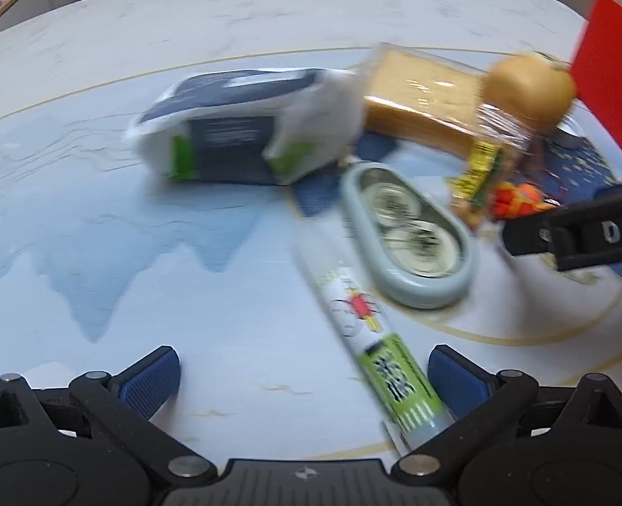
Question: Checking: how far is the correction tape at column 405, row 233 from my camera right now? A rough figure will do.
Answer: About 0.18 m.

Question: Checking: how far is the glue stick at column 368, row 326 from my camera right now? A rough figure will do.
Answer: About 0.15 m.

Question: Checking: how far is the surface at column 104, row 359 from my camera right now? A rough figure will do.
Answer: About 0.15 m.

Question: Checking: how far is the surface at column 425, row 341 from my camera right now? A rough figure will do.
Answer: About 0.16 m.

Question: Checking: how far is the surface at column 246, row 187 from my camera right now? A rough figure will do.
Answer: About 0.21 m.

